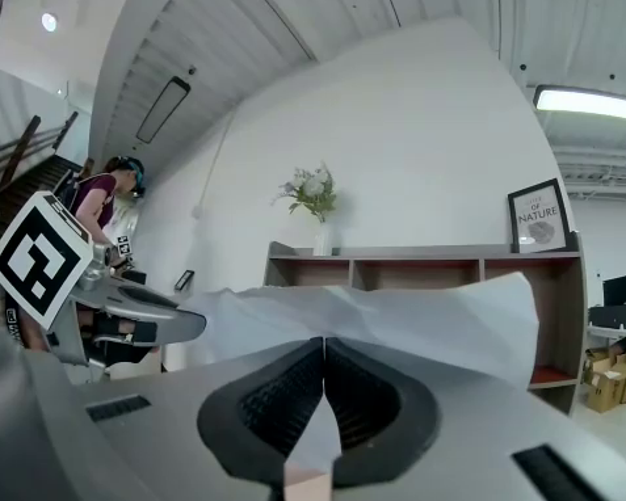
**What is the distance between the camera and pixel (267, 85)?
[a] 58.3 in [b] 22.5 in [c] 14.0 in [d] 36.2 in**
a

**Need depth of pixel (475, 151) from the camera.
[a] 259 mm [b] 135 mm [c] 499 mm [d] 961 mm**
c

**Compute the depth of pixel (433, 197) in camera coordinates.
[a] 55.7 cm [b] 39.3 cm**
a

